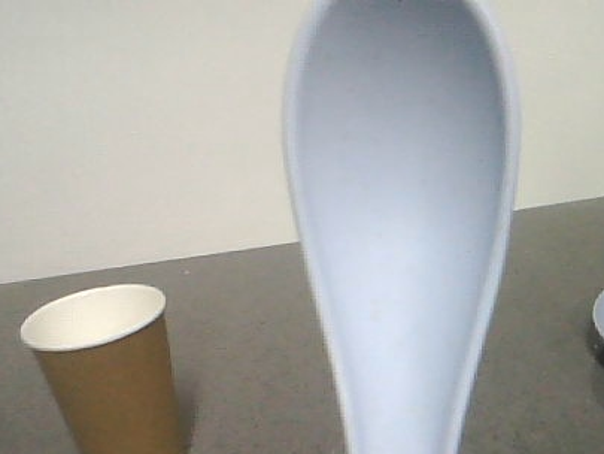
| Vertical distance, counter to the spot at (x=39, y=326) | 4.8in |
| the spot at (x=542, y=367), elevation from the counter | 0.0in |
